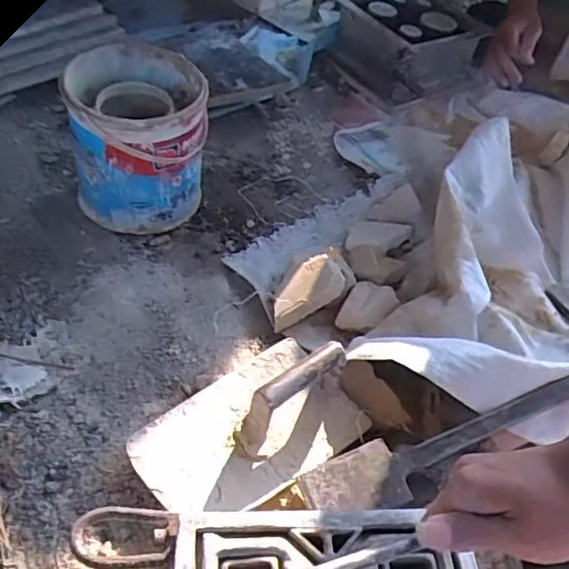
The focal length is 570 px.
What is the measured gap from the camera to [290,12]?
1226mm

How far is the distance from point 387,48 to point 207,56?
33.1 centimetres

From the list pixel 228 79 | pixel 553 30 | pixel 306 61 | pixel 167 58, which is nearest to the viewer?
pixel 167 58

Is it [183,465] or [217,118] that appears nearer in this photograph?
[183,465]

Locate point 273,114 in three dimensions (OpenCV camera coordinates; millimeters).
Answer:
(-20, -307, 1031)

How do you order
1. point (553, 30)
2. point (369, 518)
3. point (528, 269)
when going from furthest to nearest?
point (553, 30)
point (528, 269)
point (369, 518)

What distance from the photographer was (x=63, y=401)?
62.3cm

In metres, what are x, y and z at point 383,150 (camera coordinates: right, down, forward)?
(0.172, -0.233, 0.999)

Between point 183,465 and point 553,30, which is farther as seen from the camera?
point 553,30

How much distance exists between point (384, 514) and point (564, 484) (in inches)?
5.91

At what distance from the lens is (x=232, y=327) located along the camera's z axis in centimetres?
72.2

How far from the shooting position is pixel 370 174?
3.167 feet

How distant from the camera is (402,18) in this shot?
110.2 centimetres

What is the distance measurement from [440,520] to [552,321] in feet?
1.67

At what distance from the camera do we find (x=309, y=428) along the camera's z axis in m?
0.60

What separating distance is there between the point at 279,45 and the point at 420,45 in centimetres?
27.3

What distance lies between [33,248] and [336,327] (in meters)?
0.41

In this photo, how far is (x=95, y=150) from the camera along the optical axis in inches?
27.17

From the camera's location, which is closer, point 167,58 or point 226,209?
point 167,58

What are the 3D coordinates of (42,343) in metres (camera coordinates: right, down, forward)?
(-0.281, 0.068, 0.664)

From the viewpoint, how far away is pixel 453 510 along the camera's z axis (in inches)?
14.30

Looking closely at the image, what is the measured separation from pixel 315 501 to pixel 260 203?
18.60 inches

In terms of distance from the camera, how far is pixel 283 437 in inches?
23.26
